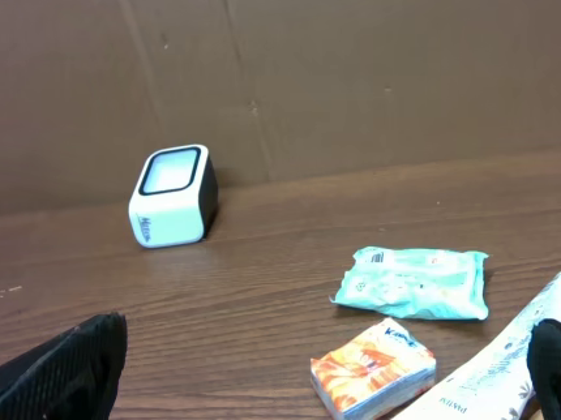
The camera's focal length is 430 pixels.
To end up at the teal packet, should the white barcode scanner be nudged left or right? Right.
Answer farther or closer: relative to the camera, which way must the white barcode scanner move to reach the orange tissue pack? Closer.
Is the white barcode scanner closer to the camera than the teal packet? Answer closer if so, farther if not. Farther.
To reach the orange tissue pack, does the white barcode scanner need to go left or right, judging by the image? Right.
